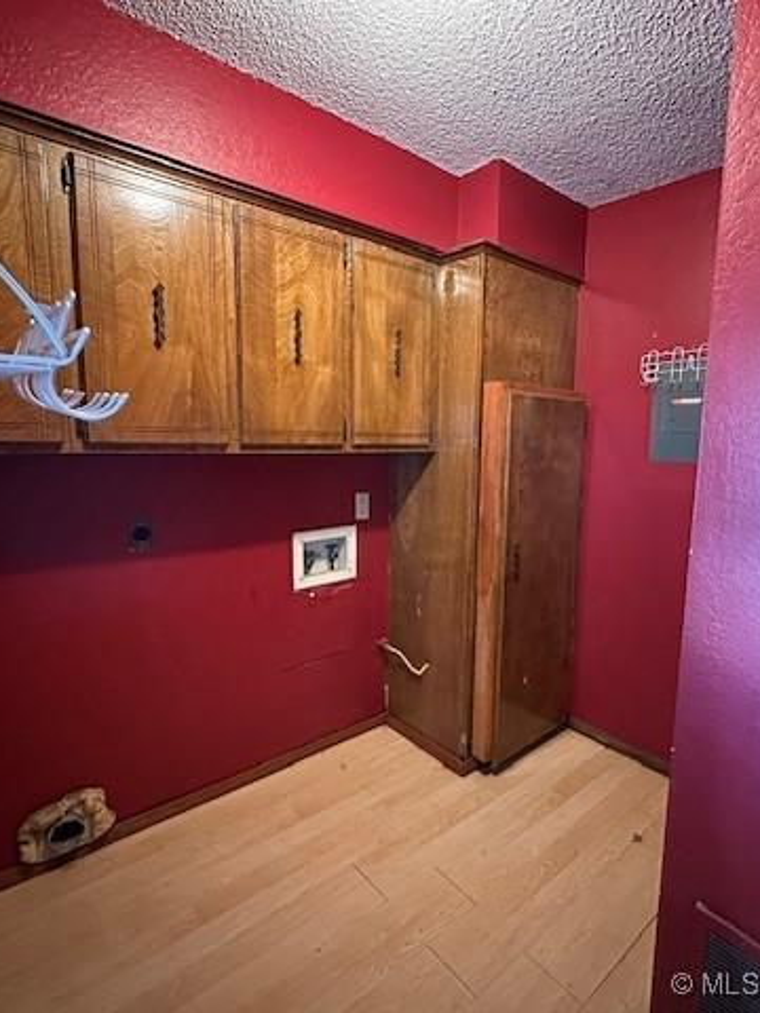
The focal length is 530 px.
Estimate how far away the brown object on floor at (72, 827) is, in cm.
177.1
